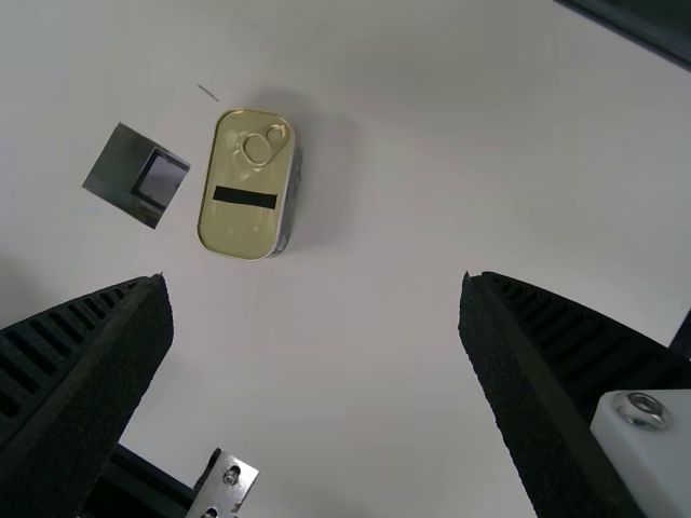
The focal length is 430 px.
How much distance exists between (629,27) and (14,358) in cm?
39.8

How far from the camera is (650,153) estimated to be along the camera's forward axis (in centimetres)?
31.3

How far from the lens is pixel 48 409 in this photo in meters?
0.067

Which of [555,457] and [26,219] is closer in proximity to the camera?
[555,457]

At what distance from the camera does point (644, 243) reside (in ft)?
1.025

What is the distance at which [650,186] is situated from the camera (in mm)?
313

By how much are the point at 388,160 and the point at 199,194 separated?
14.9 centimetres

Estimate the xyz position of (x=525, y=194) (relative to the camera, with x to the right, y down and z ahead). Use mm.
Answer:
(134, -48, 318)

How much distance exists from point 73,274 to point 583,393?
37.0cm

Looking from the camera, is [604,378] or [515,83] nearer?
[604,378]

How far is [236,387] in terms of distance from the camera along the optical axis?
0.327 m

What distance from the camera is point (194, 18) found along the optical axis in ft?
1.096

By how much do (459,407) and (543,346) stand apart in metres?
0.258

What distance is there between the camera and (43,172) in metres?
0.339

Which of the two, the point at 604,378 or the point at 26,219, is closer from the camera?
the point at 604,378

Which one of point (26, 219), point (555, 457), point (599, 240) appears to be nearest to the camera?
point (555, 457)

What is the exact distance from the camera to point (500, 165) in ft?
1.047

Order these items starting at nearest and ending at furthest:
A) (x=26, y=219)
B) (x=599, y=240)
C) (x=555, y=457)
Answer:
(x=555, y=457) < (x=599, y=240) < (x=26, y=219)

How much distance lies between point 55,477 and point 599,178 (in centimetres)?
35.5

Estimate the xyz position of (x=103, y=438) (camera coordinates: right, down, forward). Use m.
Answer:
(-0.046, 0.034, 0.080)

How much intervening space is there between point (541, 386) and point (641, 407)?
1.5 cm

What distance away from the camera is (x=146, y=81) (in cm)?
33.6

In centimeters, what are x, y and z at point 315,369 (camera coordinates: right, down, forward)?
(-2.3, 8.5, 32.4)
